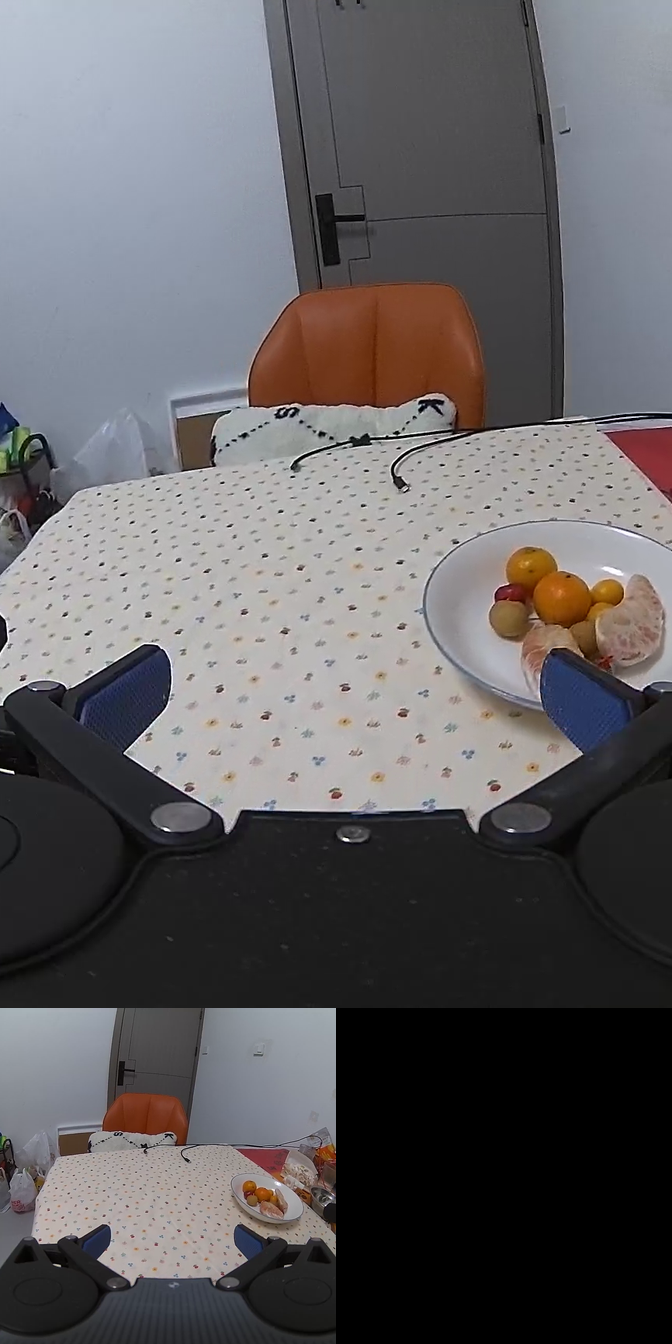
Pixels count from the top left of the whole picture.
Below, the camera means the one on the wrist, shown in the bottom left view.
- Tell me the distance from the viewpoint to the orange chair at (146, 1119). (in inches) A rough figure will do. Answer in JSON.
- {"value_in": 44}
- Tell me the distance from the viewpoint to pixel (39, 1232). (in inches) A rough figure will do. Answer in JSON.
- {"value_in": 12}
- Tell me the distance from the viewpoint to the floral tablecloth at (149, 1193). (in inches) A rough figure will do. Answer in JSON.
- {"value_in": 18}
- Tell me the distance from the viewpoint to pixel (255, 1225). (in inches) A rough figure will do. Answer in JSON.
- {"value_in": 15}
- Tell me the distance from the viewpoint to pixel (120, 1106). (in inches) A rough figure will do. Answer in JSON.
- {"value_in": 41}
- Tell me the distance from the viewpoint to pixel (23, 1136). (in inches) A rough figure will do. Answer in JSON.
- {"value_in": 57}
